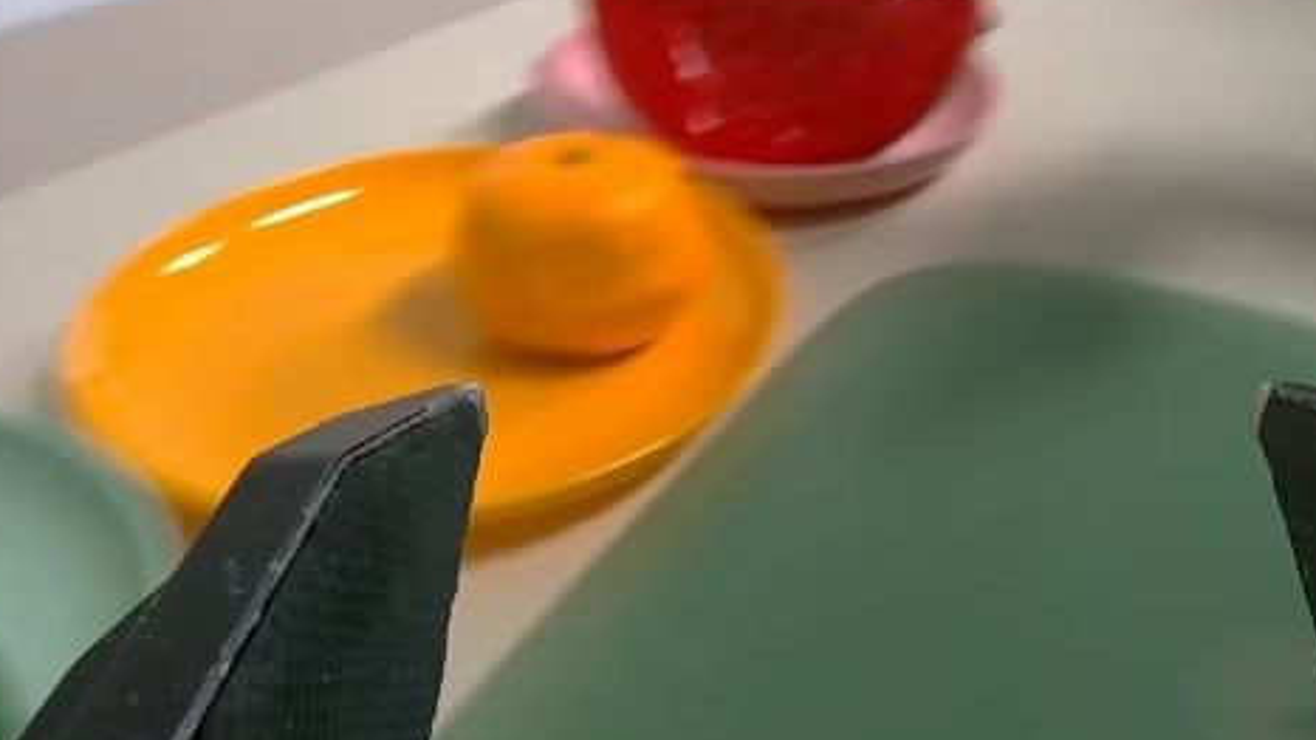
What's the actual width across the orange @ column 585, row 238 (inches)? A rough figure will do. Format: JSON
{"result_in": 3}
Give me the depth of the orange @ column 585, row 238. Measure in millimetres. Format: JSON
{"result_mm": 299}
